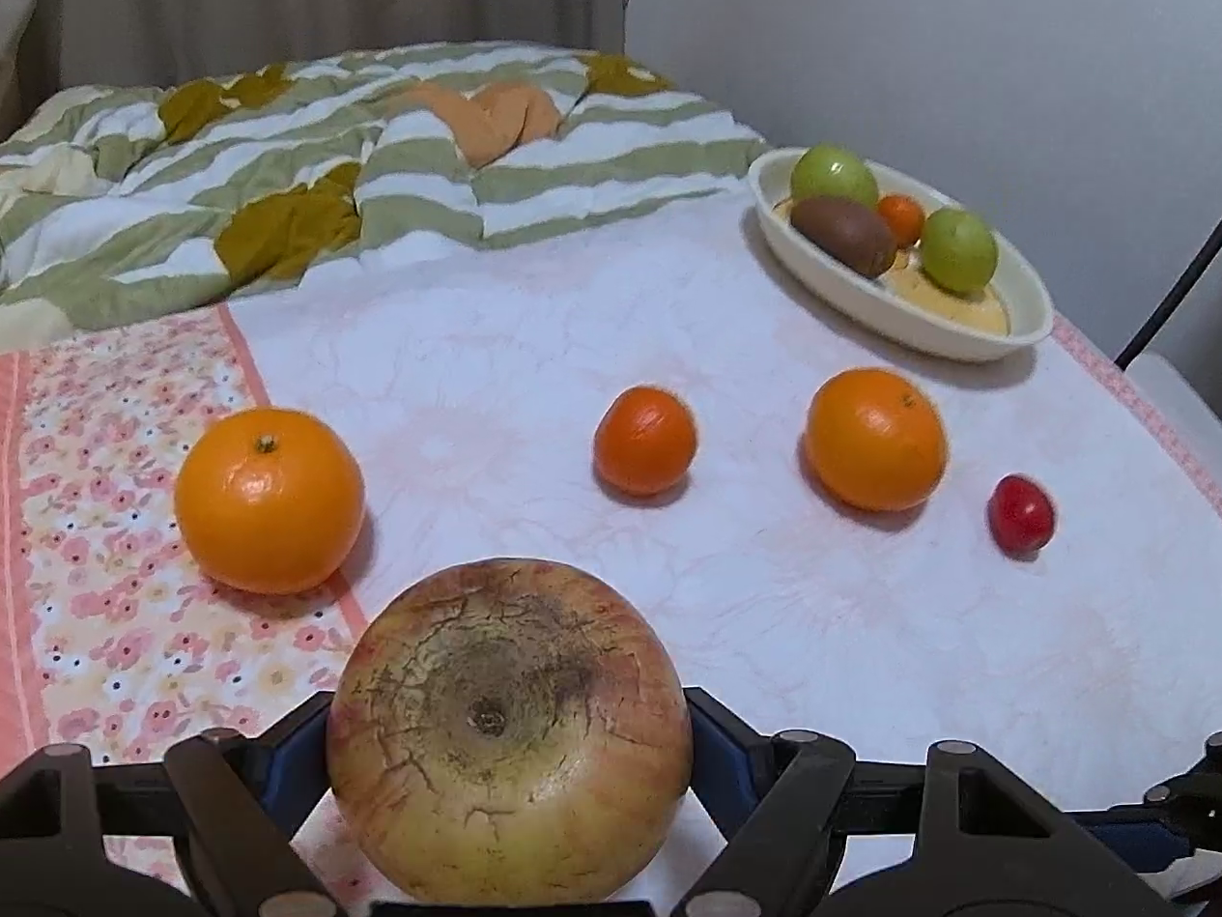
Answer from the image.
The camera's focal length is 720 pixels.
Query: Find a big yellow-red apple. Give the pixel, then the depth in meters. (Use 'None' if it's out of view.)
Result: column 509, row 728, 0.12 m
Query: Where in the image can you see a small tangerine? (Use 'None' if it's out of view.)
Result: column 644, row 440
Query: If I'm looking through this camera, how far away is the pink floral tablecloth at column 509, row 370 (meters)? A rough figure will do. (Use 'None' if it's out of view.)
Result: 0.29
